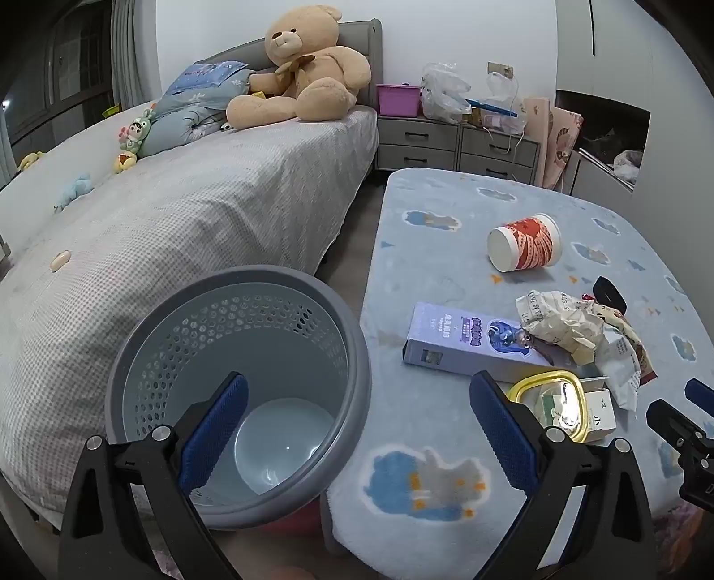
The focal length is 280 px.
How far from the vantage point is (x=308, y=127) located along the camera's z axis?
80.0 centimetres

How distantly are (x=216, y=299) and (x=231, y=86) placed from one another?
1462 mm

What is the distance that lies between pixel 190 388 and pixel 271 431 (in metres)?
0.156

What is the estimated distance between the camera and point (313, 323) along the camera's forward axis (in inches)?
11.63

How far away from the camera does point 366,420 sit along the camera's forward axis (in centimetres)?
18.5

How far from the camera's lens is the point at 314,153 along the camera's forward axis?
0.703 meters

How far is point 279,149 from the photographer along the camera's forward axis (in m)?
0.575

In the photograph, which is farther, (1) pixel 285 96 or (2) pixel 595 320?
(1) pixel 285 96

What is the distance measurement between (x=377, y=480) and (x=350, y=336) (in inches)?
4.45

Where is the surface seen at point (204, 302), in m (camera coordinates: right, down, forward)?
(-0.184, 0.013, 0.297)

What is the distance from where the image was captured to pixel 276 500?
0.409 feet

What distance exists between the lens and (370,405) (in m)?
0.194

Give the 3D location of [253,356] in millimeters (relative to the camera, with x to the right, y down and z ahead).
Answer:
(-148, 94, 366)

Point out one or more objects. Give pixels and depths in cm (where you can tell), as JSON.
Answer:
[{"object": "large teddy bear", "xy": [304, 66]}, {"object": "grey perforated waste basket", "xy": [286, 372], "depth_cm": 39.6}, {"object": "bed", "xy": [178, 232], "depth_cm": 33.1}]

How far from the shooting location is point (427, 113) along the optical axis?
1.233 metres

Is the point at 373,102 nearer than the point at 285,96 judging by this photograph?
No

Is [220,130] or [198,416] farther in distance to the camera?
[220,130]

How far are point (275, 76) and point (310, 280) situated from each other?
1547mm
